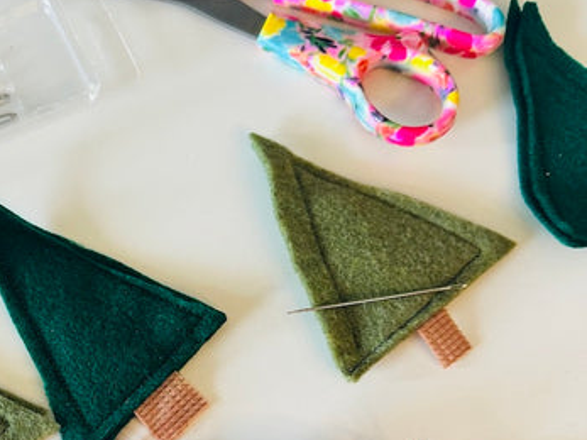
Input: Jaw opening for the sewing needle at pixel (378, 298)? (in millimeters)
Output: About 1 millimetre
Input: Please estimate the real-world length of the sewing needle at pixel (378, 298), taking its longest visible dimension. (in millimeters)
Output: About 60 millimetres
Input: Distance of the scissors from the lens? (in millimeters)
Output: About 460 millimetres
